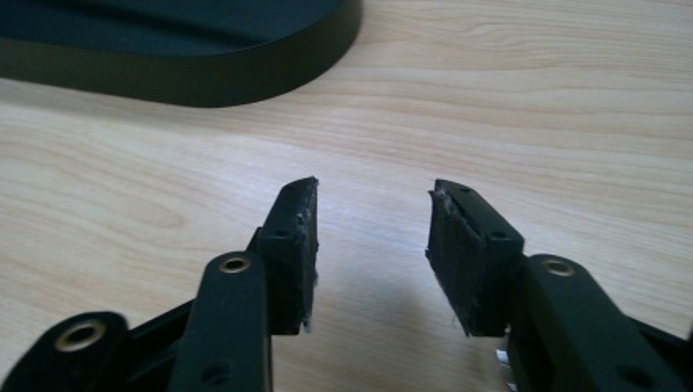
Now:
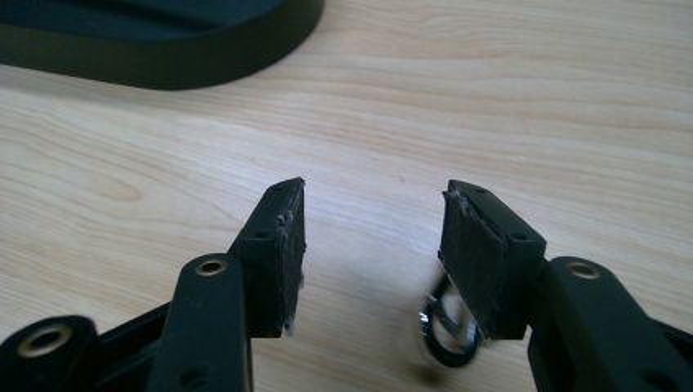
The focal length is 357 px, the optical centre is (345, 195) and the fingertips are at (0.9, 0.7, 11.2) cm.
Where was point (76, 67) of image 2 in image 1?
[110, 85]
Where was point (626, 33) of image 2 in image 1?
[687, 38]
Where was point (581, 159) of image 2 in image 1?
[653, 175]
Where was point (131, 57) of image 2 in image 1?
[169, 74]
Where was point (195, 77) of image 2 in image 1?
[235, 94]
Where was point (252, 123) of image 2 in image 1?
[297, 141]
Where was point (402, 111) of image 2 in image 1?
[456, 127]
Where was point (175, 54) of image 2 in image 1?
[216, 70]
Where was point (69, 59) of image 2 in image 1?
[103, 77]
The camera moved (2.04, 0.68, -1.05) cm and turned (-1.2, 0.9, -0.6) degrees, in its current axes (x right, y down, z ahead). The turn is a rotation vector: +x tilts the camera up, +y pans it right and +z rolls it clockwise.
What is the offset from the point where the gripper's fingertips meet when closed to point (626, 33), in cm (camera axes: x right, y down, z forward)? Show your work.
Same point in image 1: (687, 38)
Lens distortion: small
Corrected for the turn = (687, 38) rotated by (1.2, -0.9, 0.6) degrees = (681, 35)
Shift in x = 681 - 626 = 55 px
Pixels from centre = 681 - 345 = 336 px
Depth = (focal length * move right - pixels from centre * move ahead) / shift = (357 * 2.04 - 336 * (-1.05)) / 55 = (728.28 - (-352.8)) / 55 = 1081.08 / 55 = 19.7 cm
Right of the camera: about 15.7 cm
Down from the camera: about -9.0 cm
From the fingertips = (right, down, depth) - fingertips = (15.7, -9.0, 19.7) - (0.9, 0.7, 11.2) = (14.8, -9.7, 8.5) cm
Would the fingertips close on that exact spot? no
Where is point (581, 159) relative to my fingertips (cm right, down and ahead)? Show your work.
Same point in image 1: (653, 175)
Lens distortion: small
Corrected for the turn = (653, 175) rotated by (1.2, -0.9, 0.6) degrees = (644, 171)
Shift in x = 644 - 581 = 63 px
Pixels from centre = 644 - 345 = 299 px
Depth = (focal length * move right - pixels from centre * move ahead) / shift = (357 * 2.04 - 299 * (-1.05)) / 63 = (728.28 - (-313.95)) / 63 = 1042.23 / 63 = 16.5 cm
Right of the camera = (x - centre x) * depth / focal length = (581 - 345) * 16.5 / 357 = 10.9 cm
Down from the camera = (y - centre y) * depth / focal length = (159 - 195) * 16.5 / 357 = -1.7 cm
From the fingertips = (right, down, depth) - fingertips = (10.9, -1.7, 16.5) - (0.9, 0.7, 11.2) = (10.0, -2.4, 5.3) cm
Would the fingertips close on that exact spot? no
